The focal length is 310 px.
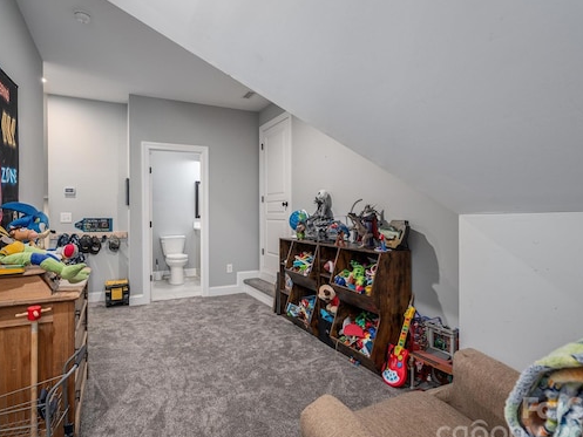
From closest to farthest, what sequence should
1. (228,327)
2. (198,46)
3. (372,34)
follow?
(372,34), (198,46), (228,327)

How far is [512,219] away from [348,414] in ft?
3.85

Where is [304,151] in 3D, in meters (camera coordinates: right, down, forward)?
(0.14, -0.83, 3.89)

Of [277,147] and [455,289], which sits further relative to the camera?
[277,147]

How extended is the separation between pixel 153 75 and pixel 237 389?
3.37m

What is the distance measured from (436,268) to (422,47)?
1763 mm

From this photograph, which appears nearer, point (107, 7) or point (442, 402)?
point (442, 402)

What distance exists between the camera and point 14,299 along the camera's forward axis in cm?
132

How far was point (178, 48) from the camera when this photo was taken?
296cm

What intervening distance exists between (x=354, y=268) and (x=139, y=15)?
2.38m

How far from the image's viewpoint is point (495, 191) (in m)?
1.43

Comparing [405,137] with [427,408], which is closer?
[427,408]

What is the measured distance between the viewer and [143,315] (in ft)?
11.8

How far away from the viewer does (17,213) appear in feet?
6.59

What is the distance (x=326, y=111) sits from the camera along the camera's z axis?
1.62 meters

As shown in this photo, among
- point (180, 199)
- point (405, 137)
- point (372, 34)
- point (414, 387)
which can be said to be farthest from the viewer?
point (180, 199)

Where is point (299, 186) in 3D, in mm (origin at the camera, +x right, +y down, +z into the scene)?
(88, -407, 4007)

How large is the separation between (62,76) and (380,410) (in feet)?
14.5

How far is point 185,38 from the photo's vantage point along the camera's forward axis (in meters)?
1.77

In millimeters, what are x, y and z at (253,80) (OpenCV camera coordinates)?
(-218, -779, 1735)

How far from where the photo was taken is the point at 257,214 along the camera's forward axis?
4913 millimetres

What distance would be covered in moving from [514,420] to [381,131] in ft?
3.89

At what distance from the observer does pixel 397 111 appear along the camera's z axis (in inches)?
52.8
